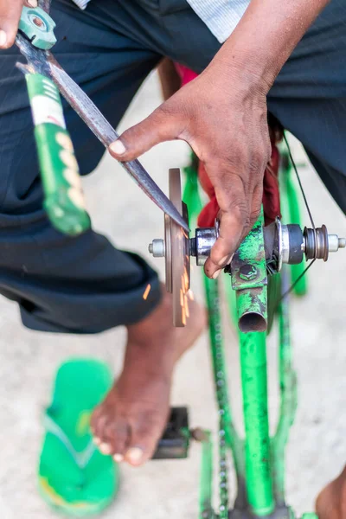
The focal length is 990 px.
1. What's the depth of the green flip flop in this frame in centimeters?
147.0
2. distance camera pixel x=266, y=68
(in centimeters)
97.7
3. Could you estimate how far pixel x=195, y=104 is from the camera in centimeters?
94.7
4. Please tell me the depth of pixel x=266, y=238 as seen from the camera. (in centimeters)
100.3
5. Find the depth of pixel x=297, y=63. (in centimeters)
111.9
6. How far does the green flip flop at x=74, y=444 sit from pixel x=297, y=63 in centimeters?
67.2
